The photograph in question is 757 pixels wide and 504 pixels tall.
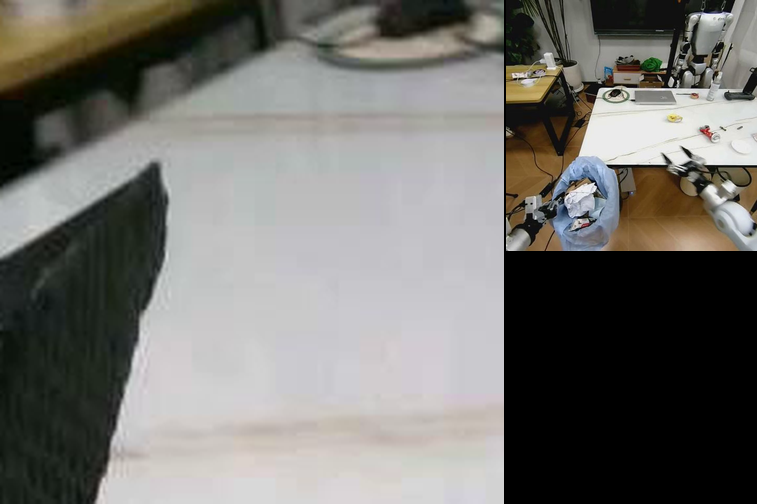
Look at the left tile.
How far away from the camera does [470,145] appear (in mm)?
576

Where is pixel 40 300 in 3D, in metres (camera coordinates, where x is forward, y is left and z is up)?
(0.098, 0.021, -0.004)

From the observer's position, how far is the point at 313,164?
23.86 inches

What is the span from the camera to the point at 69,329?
4.07 inches

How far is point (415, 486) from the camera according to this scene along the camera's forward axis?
30.4 cm

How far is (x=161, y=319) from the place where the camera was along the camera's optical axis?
0.453 m

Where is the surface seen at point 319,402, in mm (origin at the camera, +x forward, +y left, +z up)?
(362, -30, -47)

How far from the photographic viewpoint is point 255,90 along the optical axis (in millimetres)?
798

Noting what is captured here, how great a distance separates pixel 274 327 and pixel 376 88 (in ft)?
1.145

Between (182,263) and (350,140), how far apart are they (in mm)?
179

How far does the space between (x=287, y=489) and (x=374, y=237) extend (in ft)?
0.621

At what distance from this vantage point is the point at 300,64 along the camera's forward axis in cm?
84.8

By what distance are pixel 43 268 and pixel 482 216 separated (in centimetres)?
41.0

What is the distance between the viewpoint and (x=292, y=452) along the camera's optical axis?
1.113 feet

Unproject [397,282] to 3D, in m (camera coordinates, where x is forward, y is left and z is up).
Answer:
(0.436, -0.076, -0.012)

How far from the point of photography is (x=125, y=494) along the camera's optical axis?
0.341 metres
